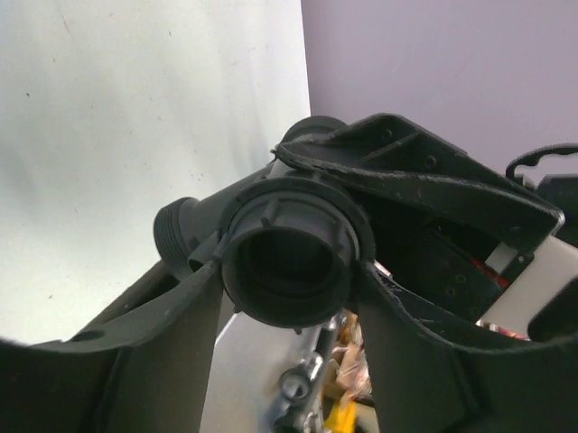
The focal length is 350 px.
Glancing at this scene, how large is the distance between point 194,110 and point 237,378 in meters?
0.398

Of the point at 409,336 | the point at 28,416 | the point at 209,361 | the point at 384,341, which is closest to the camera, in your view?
the point at 28,416

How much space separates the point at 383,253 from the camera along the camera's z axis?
0.215m

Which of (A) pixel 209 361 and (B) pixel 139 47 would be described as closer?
(A) pixel 209 361

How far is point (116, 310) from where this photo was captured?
323 millimetres

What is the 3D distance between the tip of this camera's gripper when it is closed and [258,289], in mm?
17

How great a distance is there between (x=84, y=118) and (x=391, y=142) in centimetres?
23.8

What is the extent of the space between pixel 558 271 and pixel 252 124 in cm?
42.7

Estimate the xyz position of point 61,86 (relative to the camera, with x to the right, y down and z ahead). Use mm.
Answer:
(-169, -99, 256)

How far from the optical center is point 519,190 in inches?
6.05

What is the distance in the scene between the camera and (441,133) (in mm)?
730

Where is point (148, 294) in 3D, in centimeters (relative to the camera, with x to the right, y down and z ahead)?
(-14.5, 7.5, 35.6)

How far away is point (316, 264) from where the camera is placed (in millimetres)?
153

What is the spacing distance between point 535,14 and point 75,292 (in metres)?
0.771

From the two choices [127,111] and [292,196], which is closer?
[292,196]

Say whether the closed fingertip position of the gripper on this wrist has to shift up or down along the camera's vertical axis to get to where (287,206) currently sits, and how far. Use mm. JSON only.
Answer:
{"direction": "up", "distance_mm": 23}

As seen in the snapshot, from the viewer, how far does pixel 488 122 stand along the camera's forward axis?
2.262ft

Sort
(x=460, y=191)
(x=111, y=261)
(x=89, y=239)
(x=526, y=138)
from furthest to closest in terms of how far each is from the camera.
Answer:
1. (x=526, y=138)
2. (x=111, y=261)
3. (x=89, y=239)
4. (x=460, y=191)

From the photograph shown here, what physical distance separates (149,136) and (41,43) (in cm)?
11.3

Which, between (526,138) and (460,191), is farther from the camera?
(526,138)

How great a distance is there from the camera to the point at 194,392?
0.103 metres

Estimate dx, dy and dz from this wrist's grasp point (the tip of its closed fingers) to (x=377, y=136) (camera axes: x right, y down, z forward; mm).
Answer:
(46, -61, 30)

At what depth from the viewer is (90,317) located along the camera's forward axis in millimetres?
297

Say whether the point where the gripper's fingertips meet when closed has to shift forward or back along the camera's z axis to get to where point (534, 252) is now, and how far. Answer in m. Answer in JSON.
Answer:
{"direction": "forward", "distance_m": 0.022}

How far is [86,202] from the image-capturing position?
0.284 meters

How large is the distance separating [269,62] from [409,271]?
0.451m

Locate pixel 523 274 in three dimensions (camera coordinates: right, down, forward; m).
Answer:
(0.118, 0.027, 0.177)
